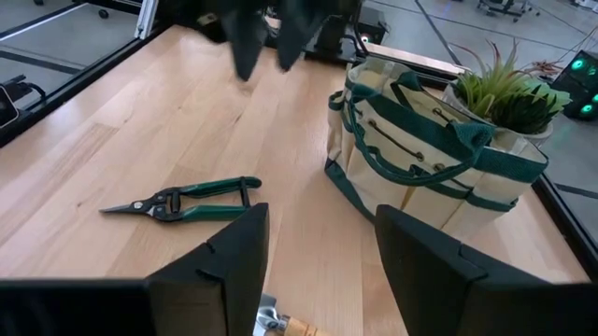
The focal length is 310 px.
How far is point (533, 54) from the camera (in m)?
3.444
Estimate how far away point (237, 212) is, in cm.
32.1
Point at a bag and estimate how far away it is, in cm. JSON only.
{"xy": [420, 160], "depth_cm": 27.2}
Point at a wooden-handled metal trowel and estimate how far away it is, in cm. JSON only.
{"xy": [264, 321], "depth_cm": 25.4}
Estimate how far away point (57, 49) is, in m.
1.940
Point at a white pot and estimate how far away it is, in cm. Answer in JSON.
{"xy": [545, 134], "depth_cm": 33.9}
